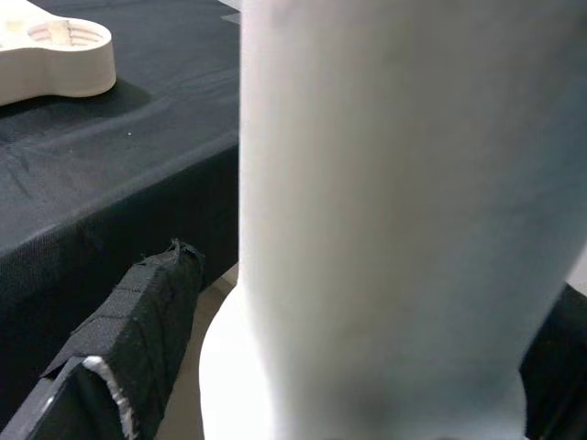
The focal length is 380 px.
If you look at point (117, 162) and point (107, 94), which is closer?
point (117, 162)

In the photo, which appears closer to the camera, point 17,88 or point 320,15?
point 320,15

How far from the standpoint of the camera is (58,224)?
0.660ft

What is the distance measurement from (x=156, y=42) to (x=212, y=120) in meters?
0.151

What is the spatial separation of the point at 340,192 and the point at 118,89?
312mm

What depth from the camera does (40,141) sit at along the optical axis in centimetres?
24.3

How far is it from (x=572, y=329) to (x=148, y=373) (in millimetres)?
77

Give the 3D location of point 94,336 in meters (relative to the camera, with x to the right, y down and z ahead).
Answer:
(-0.034, 0.020, 0.061)

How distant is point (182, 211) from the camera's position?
0.253 metres

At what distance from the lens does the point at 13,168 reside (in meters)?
0.222

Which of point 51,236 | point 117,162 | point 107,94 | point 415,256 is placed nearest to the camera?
point 415,256

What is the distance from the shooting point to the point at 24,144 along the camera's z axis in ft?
0.784

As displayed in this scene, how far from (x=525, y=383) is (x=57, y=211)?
0.227m

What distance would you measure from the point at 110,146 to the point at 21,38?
9.7 cm

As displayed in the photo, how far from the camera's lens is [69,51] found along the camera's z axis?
10.01 inches

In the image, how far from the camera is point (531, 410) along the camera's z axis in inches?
2.71

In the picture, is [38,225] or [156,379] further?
[38,225]

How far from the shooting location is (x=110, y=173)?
0.235 metres

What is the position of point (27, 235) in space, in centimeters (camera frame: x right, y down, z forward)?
(-14.2, 0.8, 19.3)

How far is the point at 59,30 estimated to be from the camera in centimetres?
27.9

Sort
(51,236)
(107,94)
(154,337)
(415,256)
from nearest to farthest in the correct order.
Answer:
(415,256) → (154,337) → (51,236) → (107,94)

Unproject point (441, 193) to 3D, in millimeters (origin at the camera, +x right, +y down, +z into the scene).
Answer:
(18, -3, 47)
